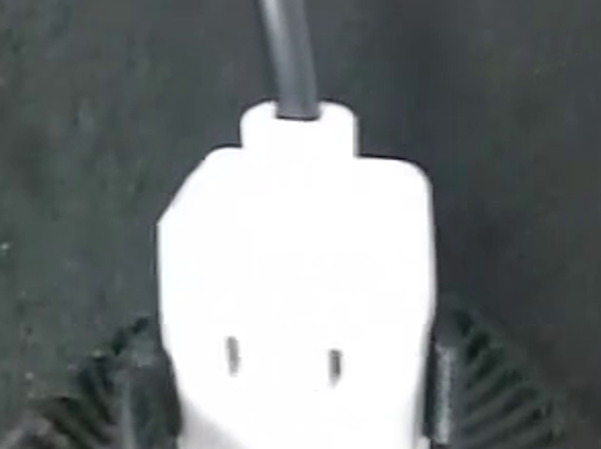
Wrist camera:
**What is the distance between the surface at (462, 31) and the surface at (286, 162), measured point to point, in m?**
around 0.041 m

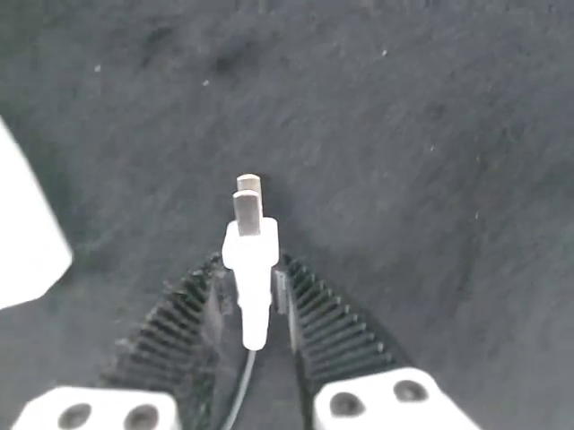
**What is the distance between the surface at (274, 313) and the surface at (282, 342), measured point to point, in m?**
around 0.013 m

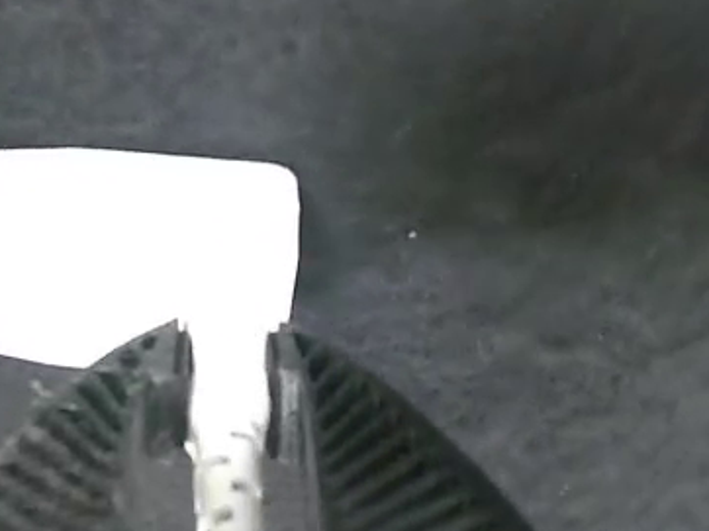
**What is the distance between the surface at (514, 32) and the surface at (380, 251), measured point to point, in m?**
around 0.041 m

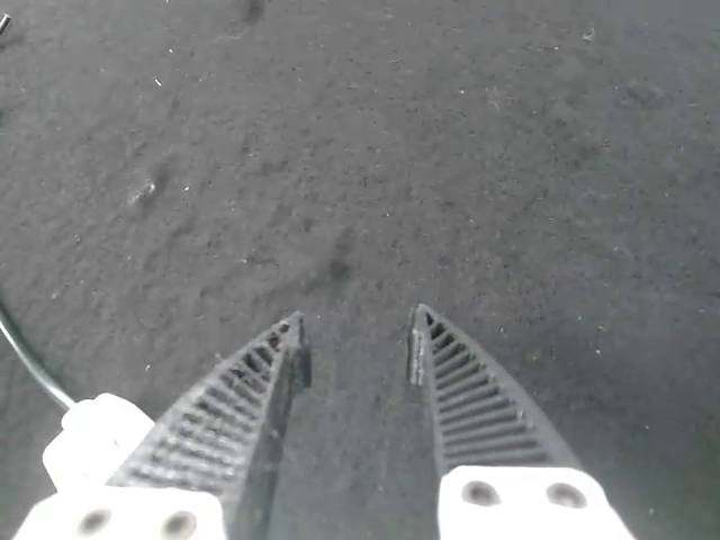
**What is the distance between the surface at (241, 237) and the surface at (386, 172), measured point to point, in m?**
around 0.064 m

